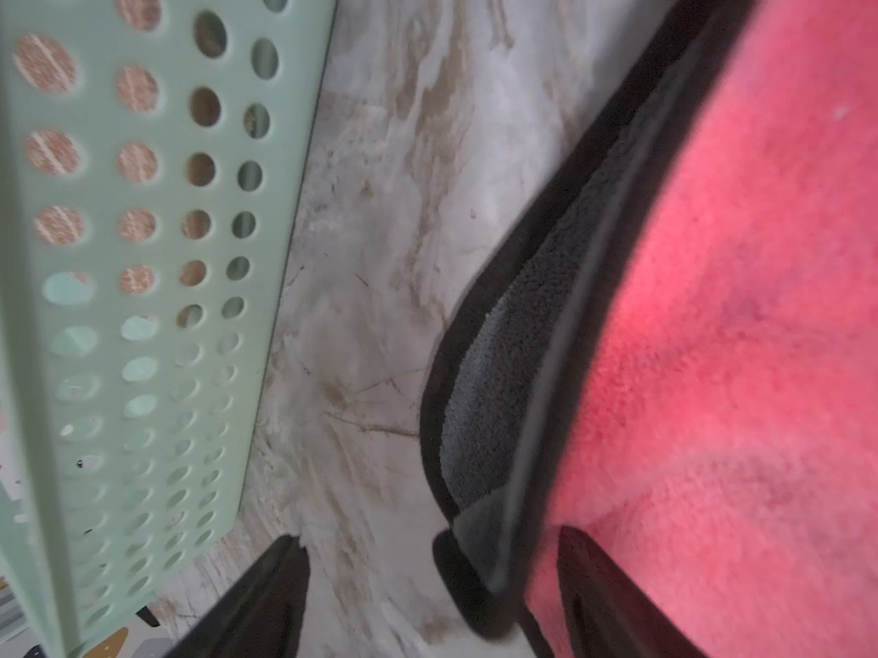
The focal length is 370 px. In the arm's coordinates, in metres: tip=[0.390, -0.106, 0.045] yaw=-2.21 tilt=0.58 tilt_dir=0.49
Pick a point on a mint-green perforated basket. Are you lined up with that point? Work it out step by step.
Mint-green perforated basket: pixel (141, 399)
Going straight down, the gripper lands at: (482, 481)
Gap right in the picture ≈ -0.089 m
Gap up in the picture ≈ 0.027 m
Picture right, in the arm's axes = (cos(yaw), sin(yaw)) = (cos(-2.21), sin(-2.21)) = (-0.597, -0.803)
Picture up, in the arm's axes = (-sin(yaw), cos(yaw)) = (0.803, -0.597)
Move = gap right × picture right + gap up × picture up = -0.089 × (-0.597, -0.803) + 0.027 × (0.803, -0.597) = (0.075, 0.055) m
Goal = tip + move = (0.390, -0.106) + (0.075, 0.055) = (0.465, -0.051) m
Length of the move = √(0.075² + 0.055²) = 0.093 m
Lined up (within 0.02 m)? 0.093 ≥ 0.02, so no
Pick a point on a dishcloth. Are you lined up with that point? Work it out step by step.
Dishcloth: pixel (795, 284)
Going straight down, the gripper lands at: (482, 481)
Gap right in the picture ≈ 0.066 m
Gap up in the picture ≈ 0.063 m
Picture right, in the arm's axes = (cos(yaw), sin(yaw)) = (cos(-2.21), sin(-2.21)) = (-0.597, -0.803)
Picture up, in the arm's axes = (-sin(yaw), cos(yaw)) = (0.803, -0.597)
Move = gap right × picture right + gap up × picture up = 0.066 × (-0.597, -0.803) + 0.063 × (0.803, -0.597) = (0.011, -0.091) m
Goal = tip + move = (0.390, -0.106) + (0.011, -0.091) = (0.401, -0.197) m
Length of the move = √(0.011² + (-0.091)²) = 0.092 m
Lined up (within 0.02 m)? 0.092 ≥ 0.02, so no
